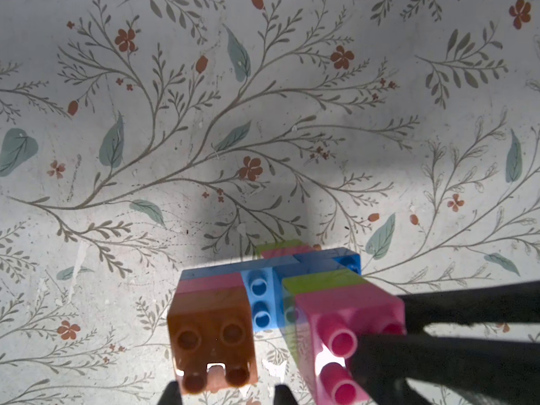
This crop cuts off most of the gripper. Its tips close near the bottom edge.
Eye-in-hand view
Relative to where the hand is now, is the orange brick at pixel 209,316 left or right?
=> Left
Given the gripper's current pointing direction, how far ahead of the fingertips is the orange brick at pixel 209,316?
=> 2.0 centimetres
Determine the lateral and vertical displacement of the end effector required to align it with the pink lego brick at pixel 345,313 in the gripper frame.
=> Right: 3.5 centimetres / up: 2.5 centimetres
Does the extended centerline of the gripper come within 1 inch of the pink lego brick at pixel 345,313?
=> No
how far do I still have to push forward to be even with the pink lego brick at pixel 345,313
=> 1.1 centimetres
